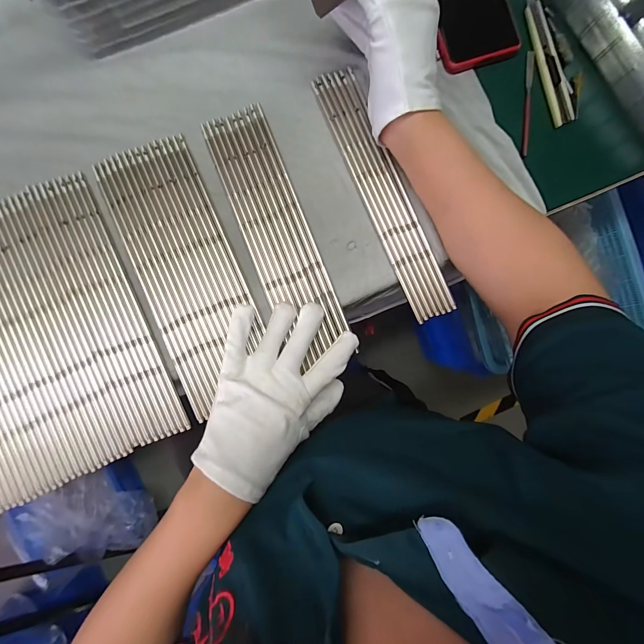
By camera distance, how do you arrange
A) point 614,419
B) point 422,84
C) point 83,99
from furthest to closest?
point 83,99, point 422,84, point 614,419

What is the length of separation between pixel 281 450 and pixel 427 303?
0.188m

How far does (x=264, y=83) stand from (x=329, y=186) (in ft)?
0.378

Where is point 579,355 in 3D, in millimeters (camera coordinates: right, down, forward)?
(173, 23, 216)

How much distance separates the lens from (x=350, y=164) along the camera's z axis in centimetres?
30.3

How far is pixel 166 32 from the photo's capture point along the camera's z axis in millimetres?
291

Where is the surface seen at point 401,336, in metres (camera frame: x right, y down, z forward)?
(0.266, 0.048, 1.066)

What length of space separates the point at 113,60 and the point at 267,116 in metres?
0.152

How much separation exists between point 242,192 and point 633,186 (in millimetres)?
1173

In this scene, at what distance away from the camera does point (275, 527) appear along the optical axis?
0.748 feet

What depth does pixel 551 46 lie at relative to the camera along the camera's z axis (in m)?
0.311

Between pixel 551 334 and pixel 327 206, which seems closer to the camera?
pixel 551 334

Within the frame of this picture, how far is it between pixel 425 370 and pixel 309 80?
899 mm

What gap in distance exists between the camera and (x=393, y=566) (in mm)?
168

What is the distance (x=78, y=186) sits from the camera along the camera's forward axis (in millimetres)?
288

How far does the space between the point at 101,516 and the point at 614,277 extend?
1.344m

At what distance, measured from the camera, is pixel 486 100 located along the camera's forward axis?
308mm

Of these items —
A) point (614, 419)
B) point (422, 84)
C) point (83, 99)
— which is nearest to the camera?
point (614, 419)

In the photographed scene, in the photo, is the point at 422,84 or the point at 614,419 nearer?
the point at 614,419

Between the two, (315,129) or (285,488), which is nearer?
(285,488)

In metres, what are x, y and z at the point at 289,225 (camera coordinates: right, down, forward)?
(-0.031, -0.092, 0.299)

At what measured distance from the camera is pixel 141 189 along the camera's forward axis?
0.953 feet

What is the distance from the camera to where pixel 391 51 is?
0.226 meters
